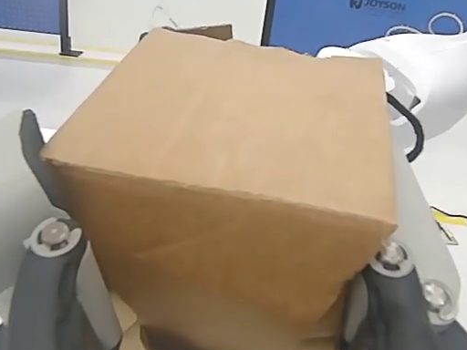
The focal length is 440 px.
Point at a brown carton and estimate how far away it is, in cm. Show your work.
Position in the image: (224, 178)
Edge pixels: (68, 201), (378, 245)
Size in pixels = sqrt((378 - 68)^2 + (245 - 201)^2) = 313 px
Actual size: about 6.7 cm
Distance from the camera = focal length * actual size / size in pixels = 440 * 6.7 / 313 = 9.4 cm
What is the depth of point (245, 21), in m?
3.111
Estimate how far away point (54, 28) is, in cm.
315.7
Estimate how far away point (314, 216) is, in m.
0.086
